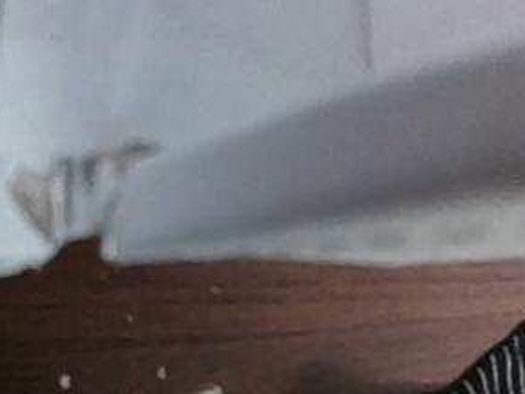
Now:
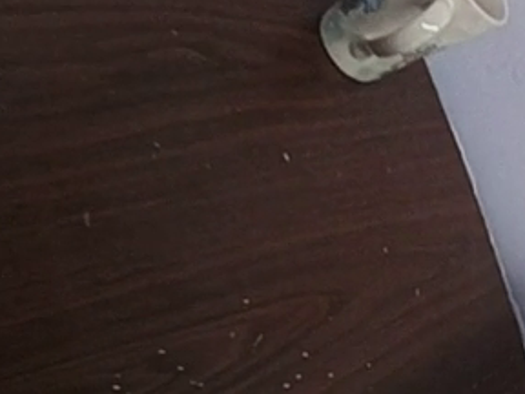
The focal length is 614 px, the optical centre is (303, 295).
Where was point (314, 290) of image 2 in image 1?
out of view
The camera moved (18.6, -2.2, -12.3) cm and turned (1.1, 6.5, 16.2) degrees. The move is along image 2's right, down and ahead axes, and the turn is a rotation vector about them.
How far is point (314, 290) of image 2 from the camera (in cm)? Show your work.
Match in image 1: out of view, so can't triangulate
Depth ≈ 42.4 cm
